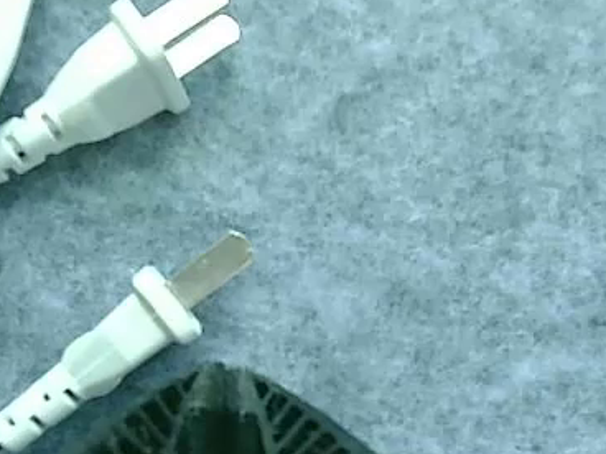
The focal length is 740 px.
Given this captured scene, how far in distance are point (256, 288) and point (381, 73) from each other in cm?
5.1

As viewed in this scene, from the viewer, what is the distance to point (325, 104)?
149 millimetres

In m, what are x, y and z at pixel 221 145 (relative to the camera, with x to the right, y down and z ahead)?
(-0.016, -0.016, 0.144)

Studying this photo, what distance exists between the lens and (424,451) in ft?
0.463

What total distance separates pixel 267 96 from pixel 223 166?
0.056 ft

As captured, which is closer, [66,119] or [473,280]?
[66,119]

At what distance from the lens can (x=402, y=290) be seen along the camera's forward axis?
14.6 cm

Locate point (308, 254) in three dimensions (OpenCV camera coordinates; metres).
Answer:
(0.001, 0.005, 0.144)

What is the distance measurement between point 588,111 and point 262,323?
82 millimetres

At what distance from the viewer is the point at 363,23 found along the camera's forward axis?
15.4 cm

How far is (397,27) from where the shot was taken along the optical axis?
0.155 meters

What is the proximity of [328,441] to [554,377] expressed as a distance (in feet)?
0.209

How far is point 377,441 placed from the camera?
0.140 metres

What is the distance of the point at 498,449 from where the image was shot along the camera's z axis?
14.4 centimetres

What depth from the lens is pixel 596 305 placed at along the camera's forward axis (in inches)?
6.00

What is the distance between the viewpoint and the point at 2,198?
0.134 metres

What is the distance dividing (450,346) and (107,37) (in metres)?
0.085

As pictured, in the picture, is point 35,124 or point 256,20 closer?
point 35,124

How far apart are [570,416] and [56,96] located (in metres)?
0.114

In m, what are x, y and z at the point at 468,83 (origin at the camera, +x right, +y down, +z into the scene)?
(0.034, -0.030, 0.156)
